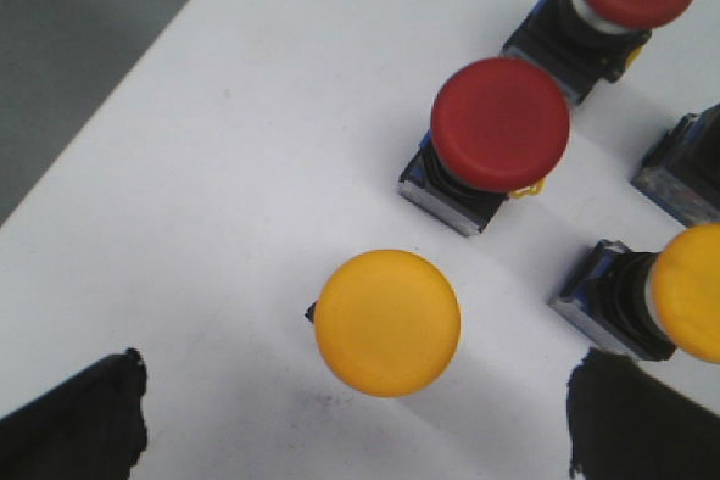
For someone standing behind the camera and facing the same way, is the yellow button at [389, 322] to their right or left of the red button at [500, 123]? left
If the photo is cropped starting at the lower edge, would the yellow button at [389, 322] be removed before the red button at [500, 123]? yes
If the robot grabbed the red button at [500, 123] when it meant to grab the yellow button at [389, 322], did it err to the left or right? right
